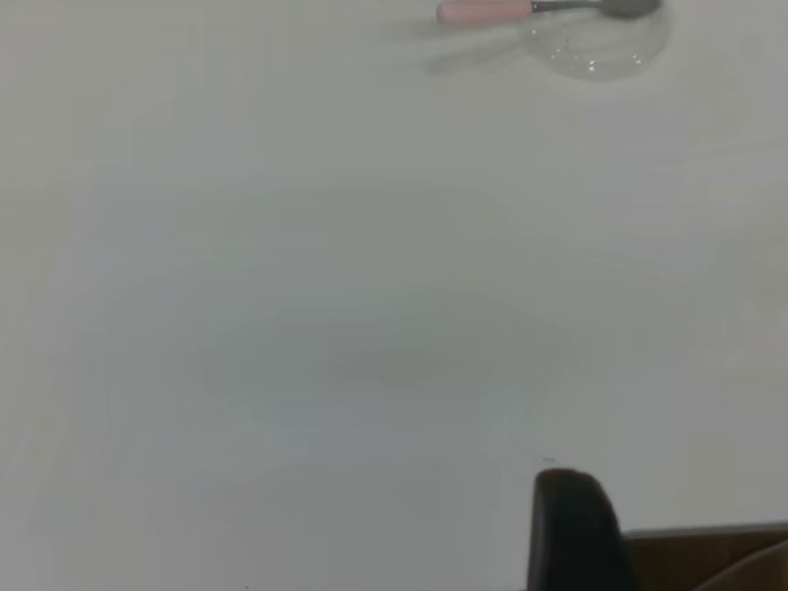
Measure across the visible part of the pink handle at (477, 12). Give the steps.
Actual size ≈ 5.6 cm
Endpoints: (437, 13), (531, 11)
Size in the image = √((531 - 437)² + (13 - 11)²) = 94 px
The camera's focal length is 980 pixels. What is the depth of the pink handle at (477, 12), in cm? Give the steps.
Distance from the camera = focal length · actual size / size in the image = 980 · 5.6 / 94 = 58.4 cm
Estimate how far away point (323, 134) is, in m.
0.549
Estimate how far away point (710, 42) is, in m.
0.574
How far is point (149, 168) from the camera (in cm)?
53.9
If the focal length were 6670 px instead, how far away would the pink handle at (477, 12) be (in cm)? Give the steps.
Distance from the camera = focal length · actual size / size in the image = 6670 · 5.6 / 94 = 397.4 cm
